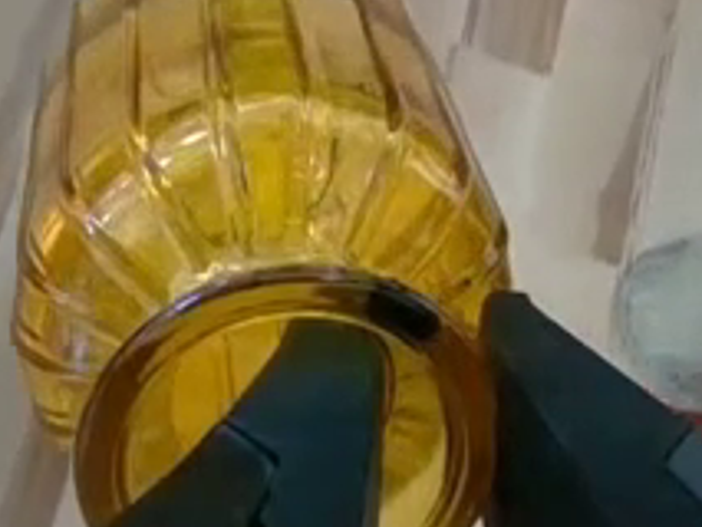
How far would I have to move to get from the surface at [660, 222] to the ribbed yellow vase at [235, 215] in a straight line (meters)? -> about 0.347 m
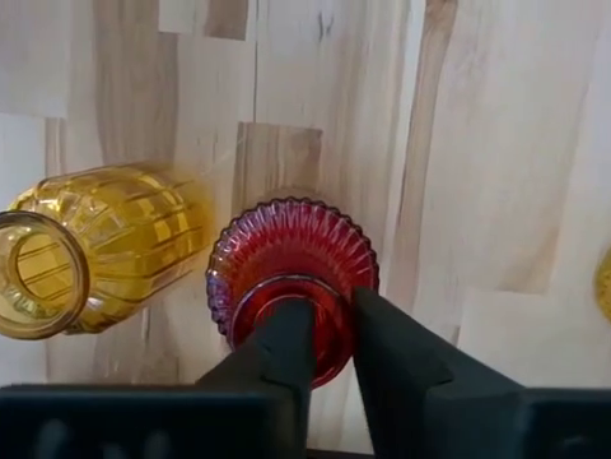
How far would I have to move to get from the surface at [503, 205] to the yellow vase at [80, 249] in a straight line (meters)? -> about 0.199 m
